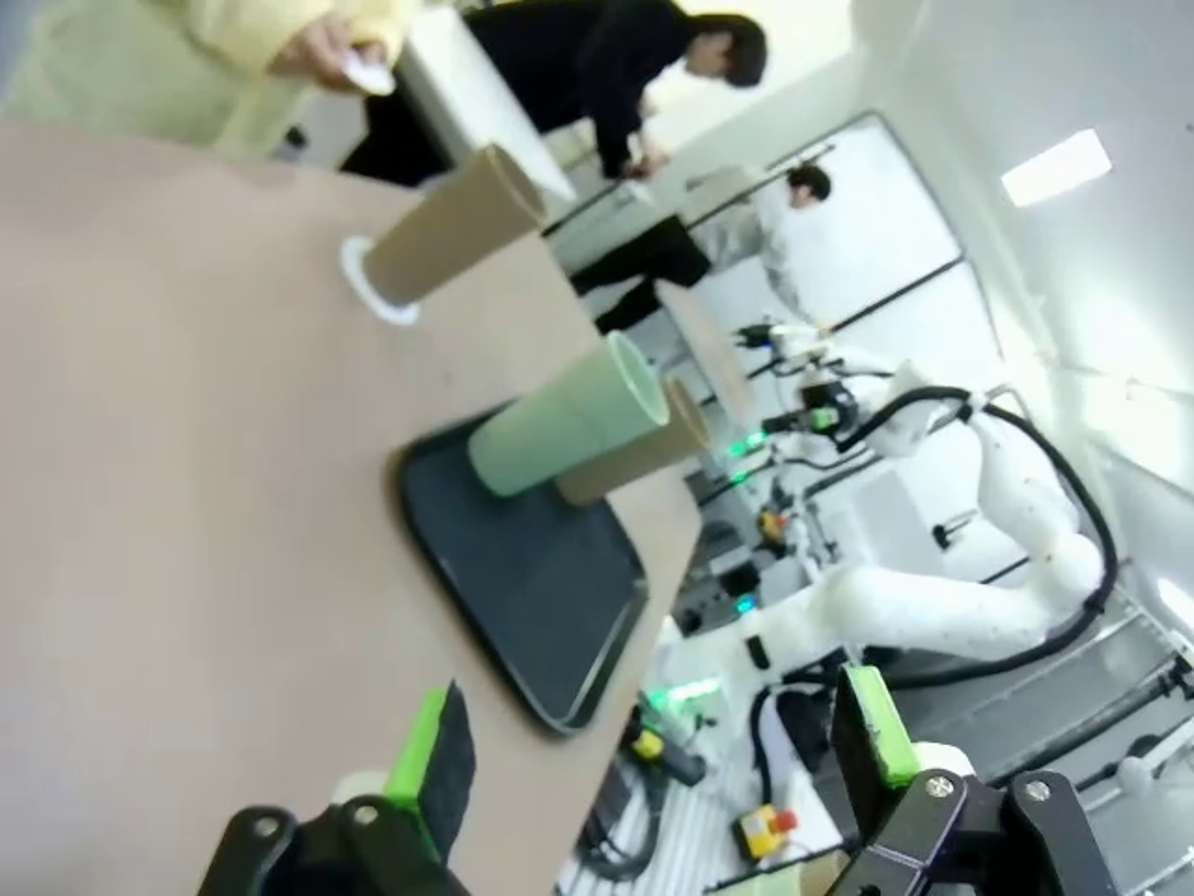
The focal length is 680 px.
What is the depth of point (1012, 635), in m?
0.837
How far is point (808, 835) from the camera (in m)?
1.071
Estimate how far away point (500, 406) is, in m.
0.670
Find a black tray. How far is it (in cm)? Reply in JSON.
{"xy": [541, 574], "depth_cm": 59.7}
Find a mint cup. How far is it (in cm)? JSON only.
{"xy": [603, 402], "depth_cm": 52.8}
